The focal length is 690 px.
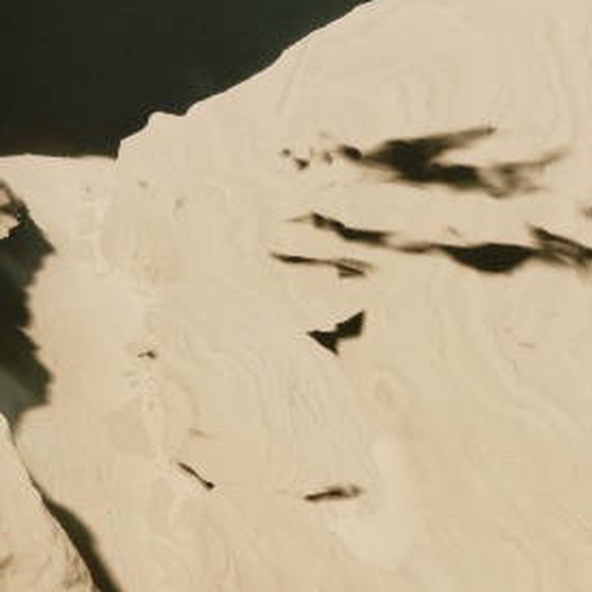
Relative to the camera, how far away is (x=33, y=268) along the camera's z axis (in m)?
39.7

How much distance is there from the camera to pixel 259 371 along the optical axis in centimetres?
3137

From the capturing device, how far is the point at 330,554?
27529 mm

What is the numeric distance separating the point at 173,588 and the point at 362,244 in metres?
20.3

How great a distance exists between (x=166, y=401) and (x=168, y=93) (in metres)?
47.5

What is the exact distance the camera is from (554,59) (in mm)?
35015

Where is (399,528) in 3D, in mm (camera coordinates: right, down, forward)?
(4204, 9914, 29590)

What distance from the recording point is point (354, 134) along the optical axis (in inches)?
1430

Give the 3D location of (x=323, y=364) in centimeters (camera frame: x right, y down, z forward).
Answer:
(118, 351, 3465)

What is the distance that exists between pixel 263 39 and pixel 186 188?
140ft

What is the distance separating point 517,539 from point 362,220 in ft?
54.9

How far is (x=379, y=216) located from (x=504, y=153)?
6.24m

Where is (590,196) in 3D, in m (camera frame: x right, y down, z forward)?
(12.91, -4.26, 34.70)

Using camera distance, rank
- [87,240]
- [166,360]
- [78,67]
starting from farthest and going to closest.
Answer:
[78,67]
[87,240]
[166,360]

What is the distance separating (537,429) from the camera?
109 ft

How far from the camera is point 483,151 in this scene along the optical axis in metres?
35.3

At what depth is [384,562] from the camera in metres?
28.2

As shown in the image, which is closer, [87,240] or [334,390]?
[334,390]

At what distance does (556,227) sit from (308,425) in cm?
1479

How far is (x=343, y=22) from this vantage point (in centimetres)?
4155

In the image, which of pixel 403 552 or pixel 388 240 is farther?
pixel 388 240

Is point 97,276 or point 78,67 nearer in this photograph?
point 97,276

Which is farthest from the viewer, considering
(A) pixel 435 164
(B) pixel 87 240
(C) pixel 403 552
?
(B) pixel 87 240
